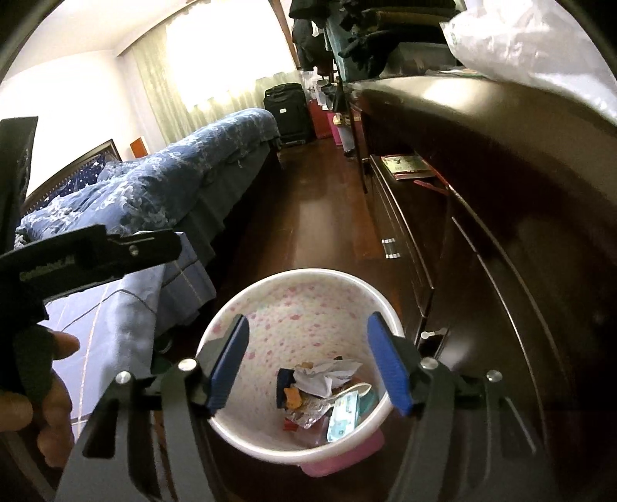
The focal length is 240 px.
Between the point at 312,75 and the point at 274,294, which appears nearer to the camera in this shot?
the point at 274,294

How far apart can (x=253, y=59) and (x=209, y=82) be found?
2.098 feet

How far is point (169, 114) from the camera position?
244.7cm

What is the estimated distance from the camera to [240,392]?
0.905ft

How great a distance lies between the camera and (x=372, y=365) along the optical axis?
33.3 centimetres

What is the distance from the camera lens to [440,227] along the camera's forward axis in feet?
1.289

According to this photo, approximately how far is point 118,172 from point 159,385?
104.04 inches

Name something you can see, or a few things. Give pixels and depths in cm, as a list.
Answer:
- orange dog toy (292,397): 34.9 cm
- green-and-white packet (343,418): 28.6 cm

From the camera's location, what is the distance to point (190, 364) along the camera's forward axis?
71 millimetres

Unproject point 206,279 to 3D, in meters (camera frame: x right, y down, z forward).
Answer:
(-0.250, 0.055, 0.535)

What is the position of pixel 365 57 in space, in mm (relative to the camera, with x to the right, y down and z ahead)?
(129, -459, 390)

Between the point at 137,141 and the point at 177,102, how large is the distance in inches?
29.69

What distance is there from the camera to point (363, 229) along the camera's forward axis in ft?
3.460

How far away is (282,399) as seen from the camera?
35.2 centimetres

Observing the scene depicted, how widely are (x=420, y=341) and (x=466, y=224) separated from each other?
196 mm

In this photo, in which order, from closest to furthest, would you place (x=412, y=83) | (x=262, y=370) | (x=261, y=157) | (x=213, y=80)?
(x=412, y=83) → (x=262, y=370) → (x=261, y=157) → (x=213, y=80)

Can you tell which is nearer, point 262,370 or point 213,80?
point 262,370

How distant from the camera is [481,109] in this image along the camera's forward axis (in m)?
0.092
